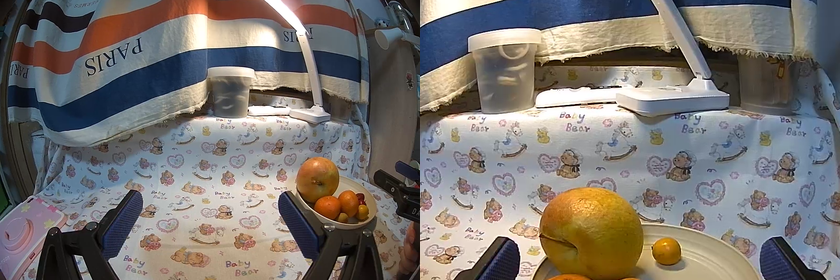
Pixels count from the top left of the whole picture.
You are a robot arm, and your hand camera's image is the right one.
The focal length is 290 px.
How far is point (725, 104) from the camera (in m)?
0.35
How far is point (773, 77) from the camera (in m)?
0.32
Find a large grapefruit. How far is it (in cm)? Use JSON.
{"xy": [594, 231], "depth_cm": 20.7}
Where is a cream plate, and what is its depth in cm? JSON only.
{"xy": [728, 261], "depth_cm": 26.0}
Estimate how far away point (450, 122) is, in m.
0.33
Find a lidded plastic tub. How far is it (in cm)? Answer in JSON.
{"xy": [505, 71], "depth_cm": 32.6}
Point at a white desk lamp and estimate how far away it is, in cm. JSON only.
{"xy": [674, 97], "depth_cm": 31.7}
